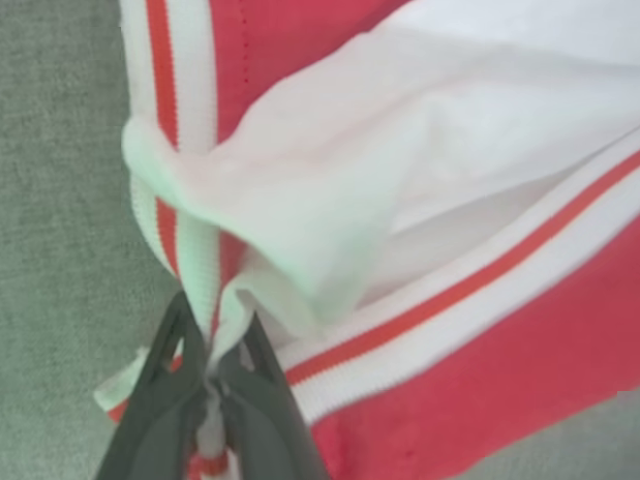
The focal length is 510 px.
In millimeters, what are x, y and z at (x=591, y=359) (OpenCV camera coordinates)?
(81, 36, 171)

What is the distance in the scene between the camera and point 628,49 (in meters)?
0.14

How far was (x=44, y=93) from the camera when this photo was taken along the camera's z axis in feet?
0.32

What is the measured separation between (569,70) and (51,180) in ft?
0.41

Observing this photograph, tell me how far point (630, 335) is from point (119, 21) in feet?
0.57

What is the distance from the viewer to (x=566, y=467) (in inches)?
7.67

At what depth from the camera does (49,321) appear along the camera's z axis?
0.11 meters

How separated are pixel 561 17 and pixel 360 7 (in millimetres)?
51

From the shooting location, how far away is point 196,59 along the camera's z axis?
0.329 feet

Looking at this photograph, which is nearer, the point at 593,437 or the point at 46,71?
the point at 46,71

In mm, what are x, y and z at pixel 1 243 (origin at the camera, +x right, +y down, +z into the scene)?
(-70, 1, 101)

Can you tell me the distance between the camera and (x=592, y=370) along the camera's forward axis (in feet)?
0.56

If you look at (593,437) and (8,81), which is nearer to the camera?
(8,81)

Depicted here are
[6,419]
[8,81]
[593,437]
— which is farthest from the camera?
[593,437]

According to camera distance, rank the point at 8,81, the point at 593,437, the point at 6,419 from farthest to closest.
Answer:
the point at 593,437, the point at 6,419, the point at 8,81

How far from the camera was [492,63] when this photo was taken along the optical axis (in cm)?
12.6

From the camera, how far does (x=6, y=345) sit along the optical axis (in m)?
0.11

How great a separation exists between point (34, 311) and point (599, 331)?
0.16 meters

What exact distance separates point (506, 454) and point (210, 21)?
0.16m

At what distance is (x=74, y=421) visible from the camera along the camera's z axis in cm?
12.3

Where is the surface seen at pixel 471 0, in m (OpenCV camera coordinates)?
(0.035, -0.055, 0.121)

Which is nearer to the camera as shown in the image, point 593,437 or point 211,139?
point 211,139
